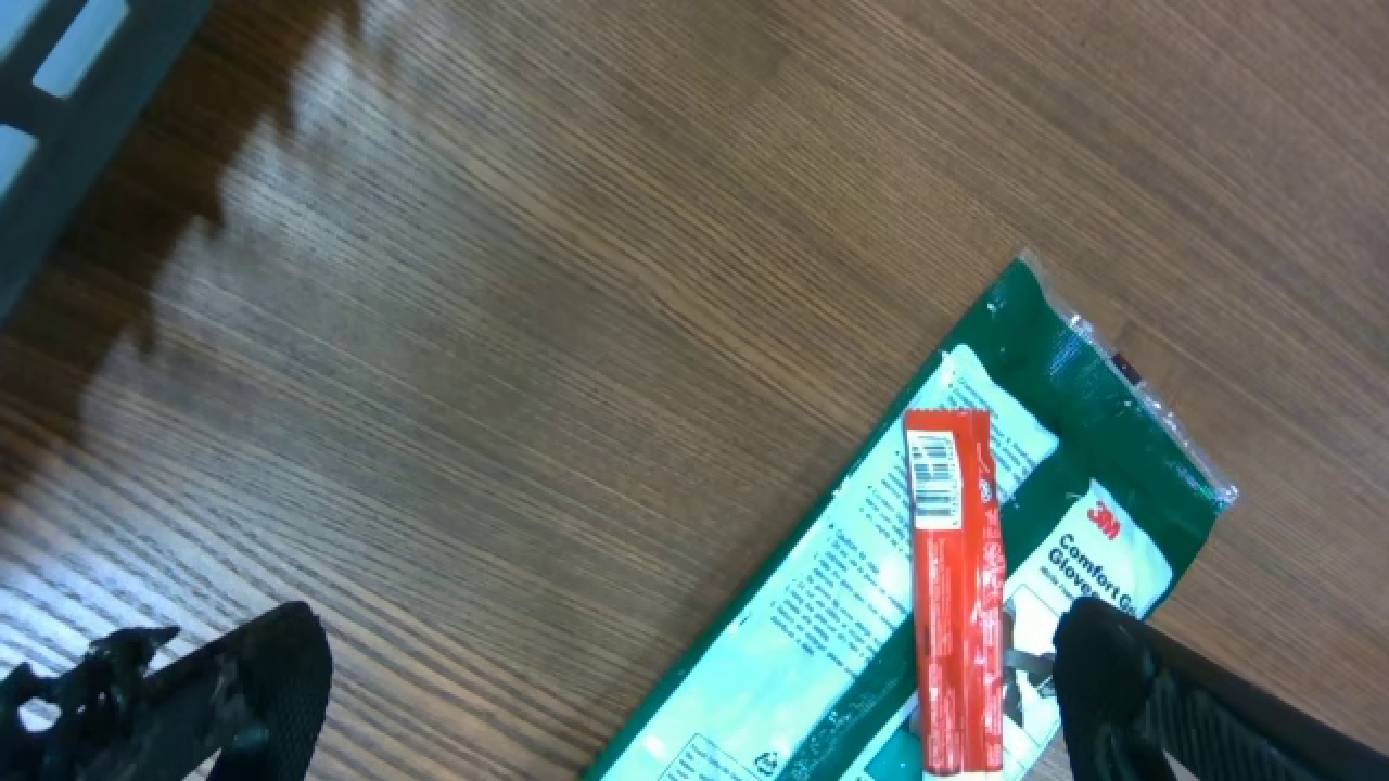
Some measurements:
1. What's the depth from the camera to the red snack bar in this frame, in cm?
About 22.8cm.
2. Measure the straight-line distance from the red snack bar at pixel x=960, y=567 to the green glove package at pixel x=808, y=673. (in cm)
About 6.1cm.
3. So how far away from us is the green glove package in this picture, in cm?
About 23.3cm.
